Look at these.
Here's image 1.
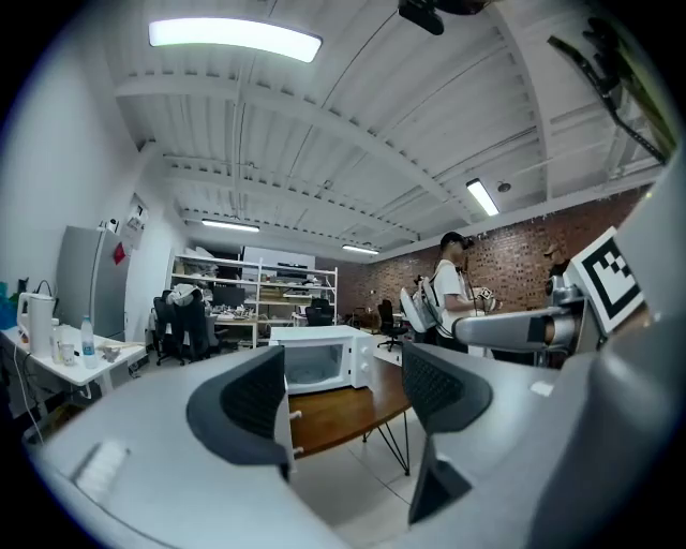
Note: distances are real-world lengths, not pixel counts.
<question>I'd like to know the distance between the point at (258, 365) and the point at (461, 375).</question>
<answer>11.1 cm</answer>
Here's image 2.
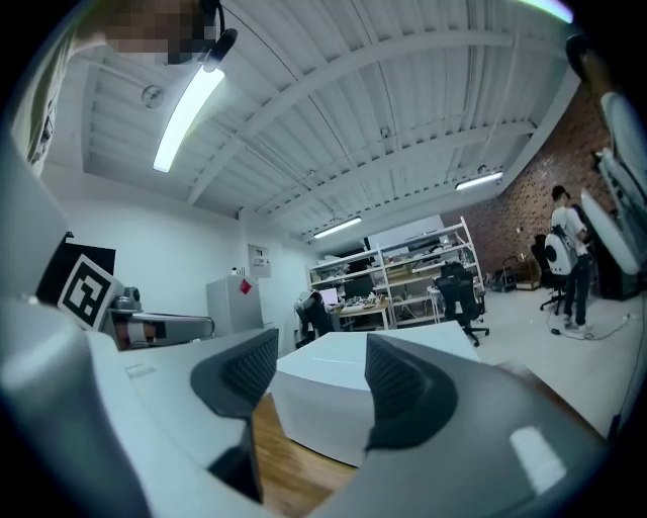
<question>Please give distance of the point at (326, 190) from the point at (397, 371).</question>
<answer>342.3 cm</answer>
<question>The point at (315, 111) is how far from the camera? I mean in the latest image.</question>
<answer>177.9 cm</answer>
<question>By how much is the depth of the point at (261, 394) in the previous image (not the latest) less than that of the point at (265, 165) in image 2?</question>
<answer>237.8 cm</answer>
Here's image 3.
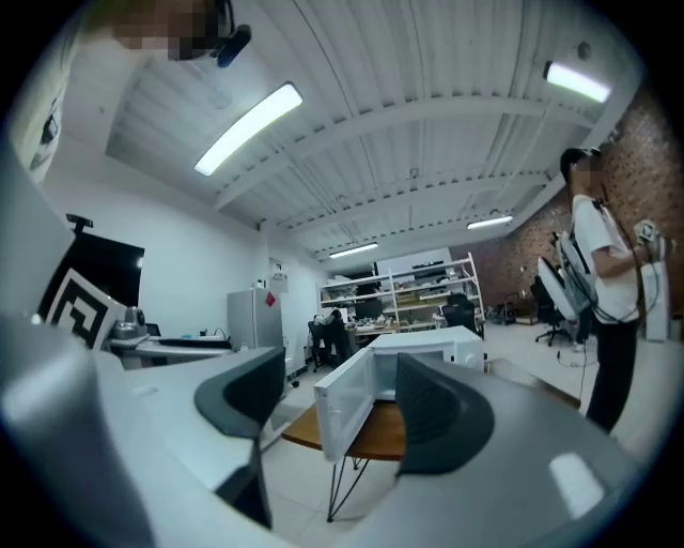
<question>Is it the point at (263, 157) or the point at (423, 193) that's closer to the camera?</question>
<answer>the point at (263, 157)</answer>
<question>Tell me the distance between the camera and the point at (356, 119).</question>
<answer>173.2 cm</answer>
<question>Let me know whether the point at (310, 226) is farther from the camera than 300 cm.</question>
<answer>yes</answer>
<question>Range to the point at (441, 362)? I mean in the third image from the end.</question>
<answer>8.6 cm</answer>
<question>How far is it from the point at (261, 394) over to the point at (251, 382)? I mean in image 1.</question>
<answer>1.2 cm</answer>
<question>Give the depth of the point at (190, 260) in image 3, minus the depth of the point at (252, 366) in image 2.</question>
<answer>194.7 cm</answer>
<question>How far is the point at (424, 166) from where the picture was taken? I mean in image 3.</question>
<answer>253.6 cm</answer>
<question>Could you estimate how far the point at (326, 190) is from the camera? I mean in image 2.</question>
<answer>320.9 cm</answer>
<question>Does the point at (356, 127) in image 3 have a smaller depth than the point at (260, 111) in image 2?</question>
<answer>no</answer>
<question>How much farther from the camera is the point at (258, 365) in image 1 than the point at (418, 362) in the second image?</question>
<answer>2.1 cm</answer>
